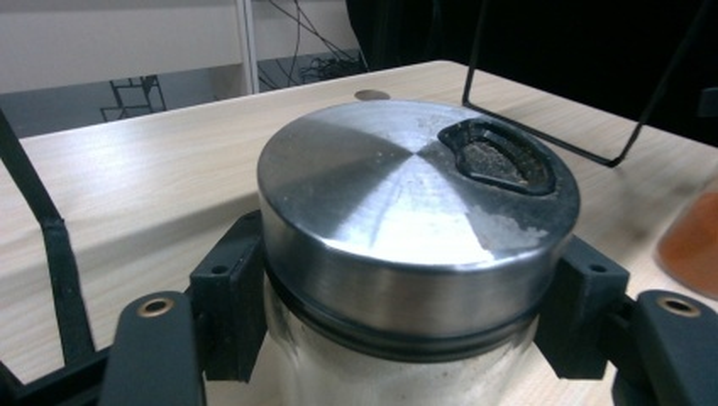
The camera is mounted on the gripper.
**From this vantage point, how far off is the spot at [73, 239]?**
It's about 243 mm away.

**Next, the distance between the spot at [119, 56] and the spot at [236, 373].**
Close to 1601 mm.

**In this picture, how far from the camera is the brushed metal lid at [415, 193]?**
The brushed metal lid at [415, 193] sits about 68 mm away.

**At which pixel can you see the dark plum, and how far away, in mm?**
I'd need a view that shows the dark plum, and this one doesn't.

